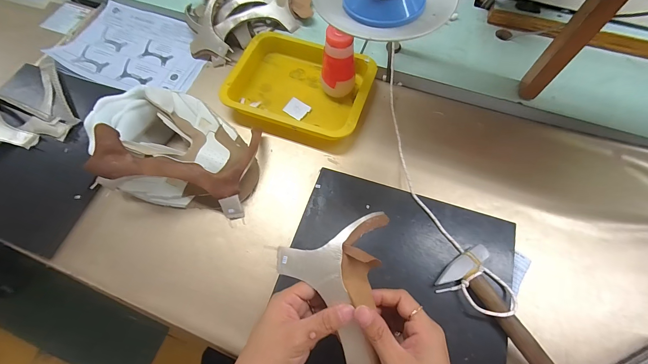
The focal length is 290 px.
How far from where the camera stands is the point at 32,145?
1.611 ft

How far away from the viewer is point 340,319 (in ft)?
0.84

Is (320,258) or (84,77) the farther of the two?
(84,77)

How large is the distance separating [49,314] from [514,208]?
1.43 metres

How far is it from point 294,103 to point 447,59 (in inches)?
12.14

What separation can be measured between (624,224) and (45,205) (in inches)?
37.10

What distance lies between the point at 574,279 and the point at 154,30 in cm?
90.5

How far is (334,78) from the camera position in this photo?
502 mm

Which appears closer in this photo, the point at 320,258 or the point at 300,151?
the point at 320,258

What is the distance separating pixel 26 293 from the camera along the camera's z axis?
0.97m

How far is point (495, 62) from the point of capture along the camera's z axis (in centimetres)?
55.1

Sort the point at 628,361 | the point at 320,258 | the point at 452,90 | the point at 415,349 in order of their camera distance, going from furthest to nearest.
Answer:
the point at 452,90 → the point at 628,361 → the point at 320,258 → the point at 415,349

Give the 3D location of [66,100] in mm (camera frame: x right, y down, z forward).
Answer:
(-473, -150, 524)

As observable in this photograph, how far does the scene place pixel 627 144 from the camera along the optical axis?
49.2cm

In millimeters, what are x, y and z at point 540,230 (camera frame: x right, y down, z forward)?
(334, 75, 440)

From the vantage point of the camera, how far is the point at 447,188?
0.47m

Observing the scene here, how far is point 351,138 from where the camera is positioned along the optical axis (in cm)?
52.0

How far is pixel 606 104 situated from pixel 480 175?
1.694 feet

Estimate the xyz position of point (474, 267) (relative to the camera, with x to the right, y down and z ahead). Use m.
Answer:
(0.200, 0.114, 0.380)

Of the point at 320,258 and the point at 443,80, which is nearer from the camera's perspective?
the point at 320,258

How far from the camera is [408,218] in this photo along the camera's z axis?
42.8 cm

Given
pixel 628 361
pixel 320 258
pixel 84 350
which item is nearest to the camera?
pixel 320 258

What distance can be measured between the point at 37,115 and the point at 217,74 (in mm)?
320
